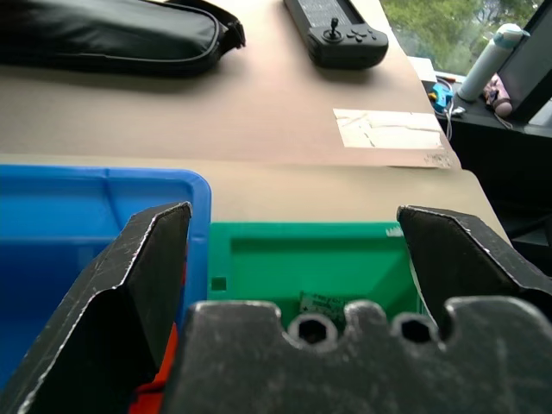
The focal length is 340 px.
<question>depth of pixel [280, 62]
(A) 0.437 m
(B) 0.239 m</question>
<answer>A</answer>
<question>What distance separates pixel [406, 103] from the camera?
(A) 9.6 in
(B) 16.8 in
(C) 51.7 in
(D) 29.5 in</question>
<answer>B</answer>
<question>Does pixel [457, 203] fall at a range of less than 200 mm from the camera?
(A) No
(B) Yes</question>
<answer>A</answer>
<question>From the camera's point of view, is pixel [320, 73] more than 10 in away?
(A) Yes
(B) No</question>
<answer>A</answer>
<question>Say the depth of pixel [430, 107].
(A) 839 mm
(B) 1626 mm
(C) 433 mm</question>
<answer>C</answer>
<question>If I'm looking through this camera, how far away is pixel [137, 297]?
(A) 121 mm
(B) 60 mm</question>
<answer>B</answer>
